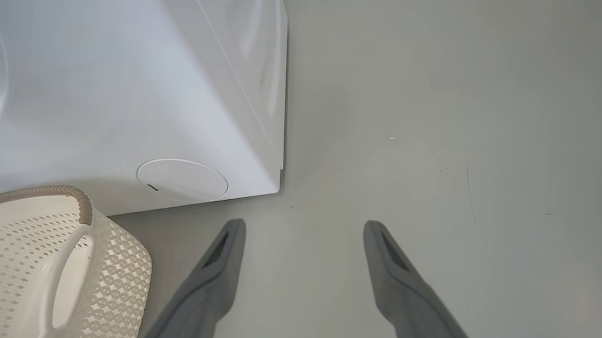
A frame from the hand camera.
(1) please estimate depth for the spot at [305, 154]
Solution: About 44.2cm.
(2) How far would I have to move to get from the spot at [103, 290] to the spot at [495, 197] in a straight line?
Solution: About 44.5cm.
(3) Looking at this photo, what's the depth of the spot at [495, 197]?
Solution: About 34.2cm.
